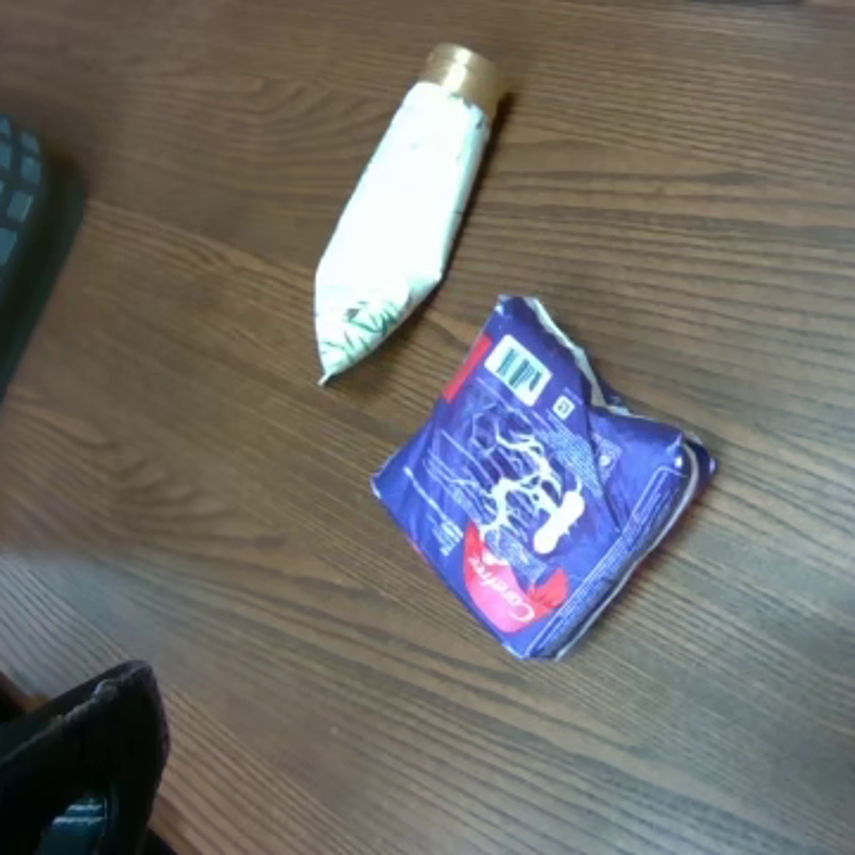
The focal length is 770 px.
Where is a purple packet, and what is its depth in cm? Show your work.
Pixel: (535, 488)
Opposite edges: (437, 401), (633, 571)
Size in the image = √((633 − 437)² + (571 − 401)²) = 259 px
Real size ≈ 12.3 cm
Depth = focal length × real size / size in the image = 770 × 12.3 / 259 = 36.6 cm
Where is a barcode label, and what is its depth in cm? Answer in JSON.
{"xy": [516, 366], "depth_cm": 35.9}
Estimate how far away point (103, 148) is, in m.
0.626
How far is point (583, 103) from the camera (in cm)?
44.0
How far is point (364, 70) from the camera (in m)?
0.517
